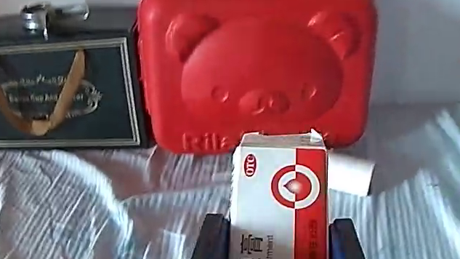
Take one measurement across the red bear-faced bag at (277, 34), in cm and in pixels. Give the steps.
Physical size ~ 27.9 cm
Edges: (139, 43), (375, 29)
Apparent size = sqrt((375 - 139)**2 + (43 - 29)**2) = 236 px
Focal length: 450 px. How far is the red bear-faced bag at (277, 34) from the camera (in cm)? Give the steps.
Distance = focal length * physical size / apparent size = 450 * 27.9 / 236 = 53.2 cm
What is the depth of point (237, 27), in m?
0.491
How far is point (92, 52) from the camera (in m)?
0.527
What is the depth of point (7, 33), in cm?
51.7
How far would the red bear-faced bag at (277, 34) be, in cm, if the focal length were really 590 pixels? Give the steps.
Distance = focal length * physical size / apparent size = 590 * 27.9 / 236 = 69.8 cm
